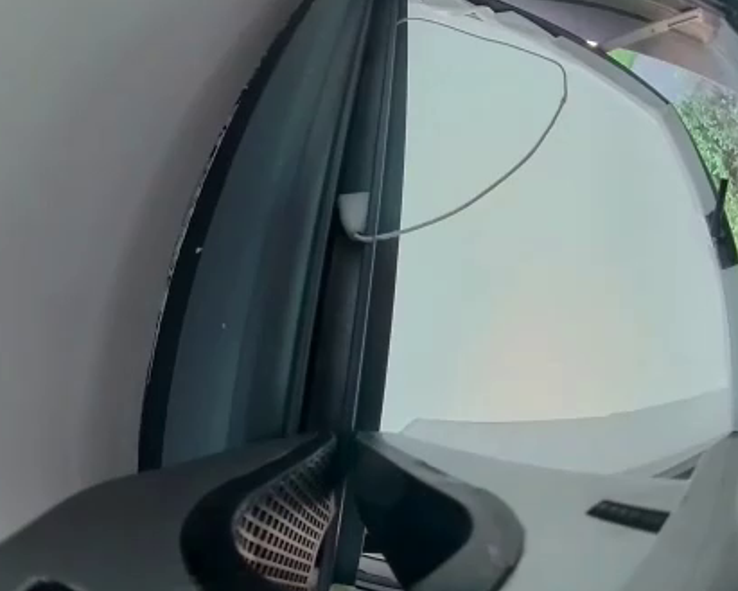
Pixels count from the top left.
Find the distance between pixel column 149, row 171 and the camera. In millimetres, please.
139 millimetres
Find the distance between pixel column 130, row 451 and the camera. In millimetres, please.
132 millimetres
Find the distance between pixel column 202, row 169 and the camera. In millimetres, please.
181 millimetres
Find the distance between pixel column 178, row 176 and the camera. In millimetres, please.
162 millimetres
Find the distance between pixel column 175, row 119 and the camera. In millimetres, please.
149 millimetres
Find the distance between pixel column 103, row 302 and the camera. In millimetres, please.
117 millimetres
